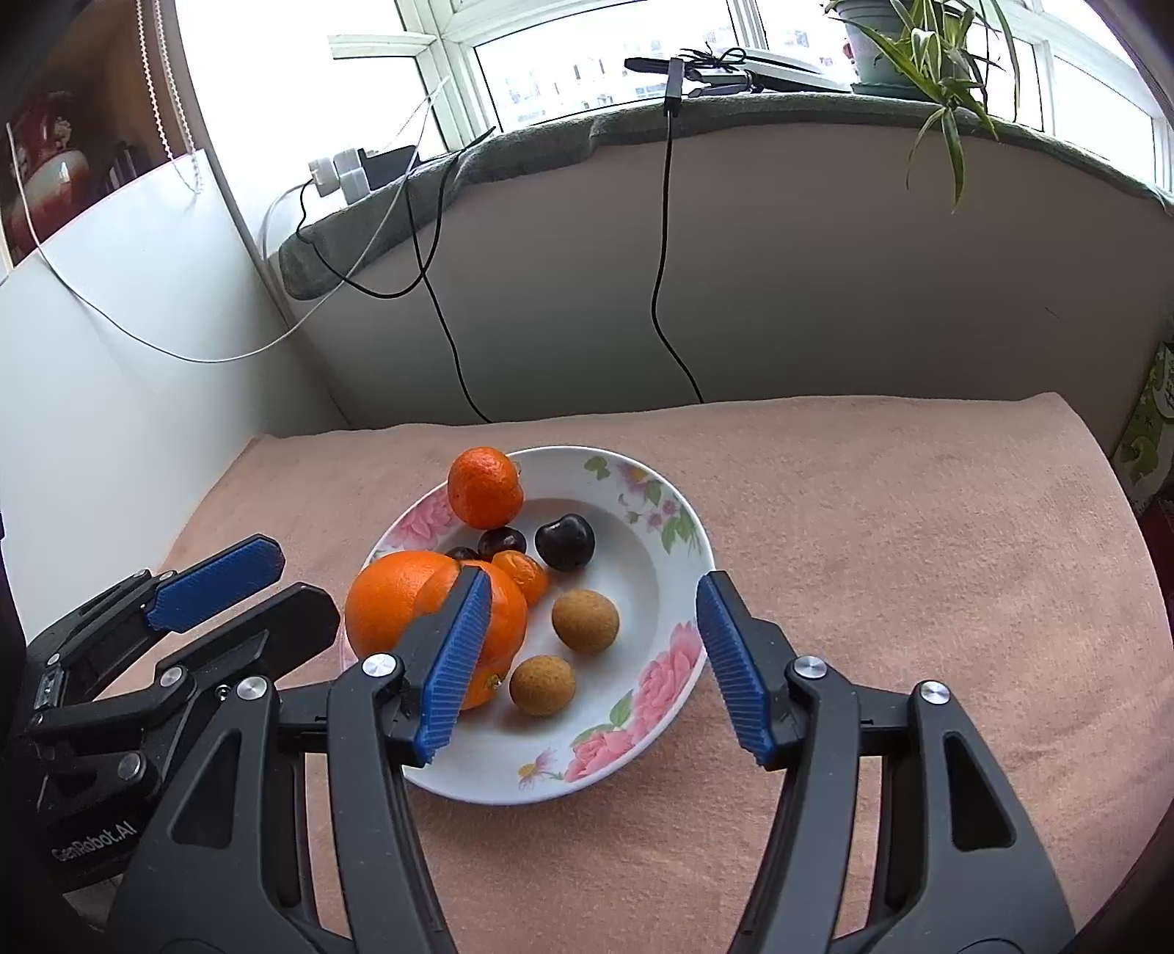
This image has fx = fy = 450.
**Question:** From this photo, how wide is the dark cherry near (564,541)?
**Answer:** 0.027 m

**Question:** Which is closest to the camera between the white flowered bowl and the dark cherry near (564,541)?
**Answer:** The white flowered bowl

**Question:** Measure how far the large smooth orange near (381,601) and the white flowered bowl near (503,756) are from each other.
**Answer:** 0.077 m

